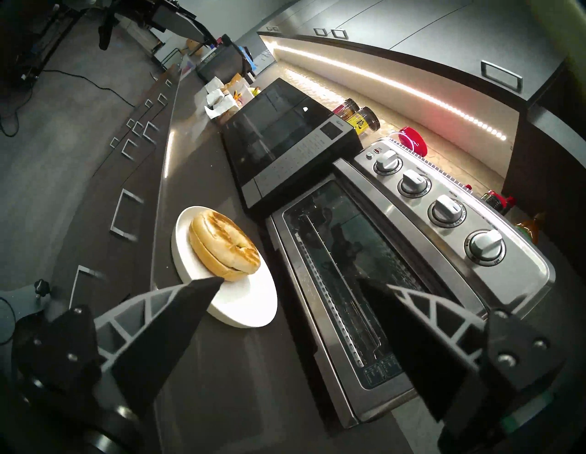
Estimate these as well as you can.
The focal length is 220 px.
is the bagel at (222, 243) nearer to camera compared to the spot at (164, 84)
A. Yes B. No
A. Yes
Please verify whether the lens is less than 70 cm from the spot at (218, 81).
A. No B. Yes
A. No
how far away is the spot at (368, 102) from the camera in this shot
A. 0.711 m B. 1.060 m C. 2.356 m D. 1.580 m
B. 1.060 m
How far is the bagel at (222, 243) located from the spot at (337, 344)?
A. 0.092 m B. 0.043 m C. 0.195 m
C. 0.195 m
